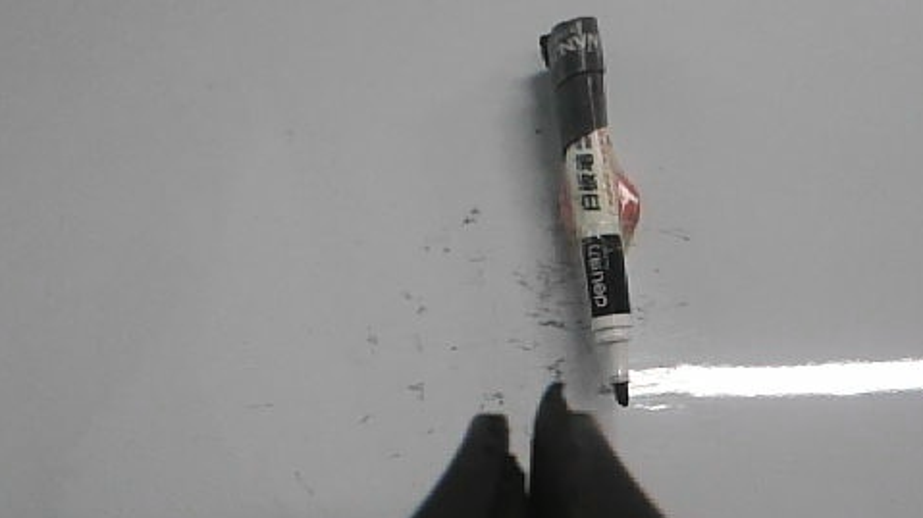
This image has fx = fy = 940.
Operator: Before I pick it up, is the marker at (x=571, y=49) wider than 0.03 m?
Robot: no
Operator: How long is the marker at (x=571, y=49) in actual size in m?
Robot: 0.131 m
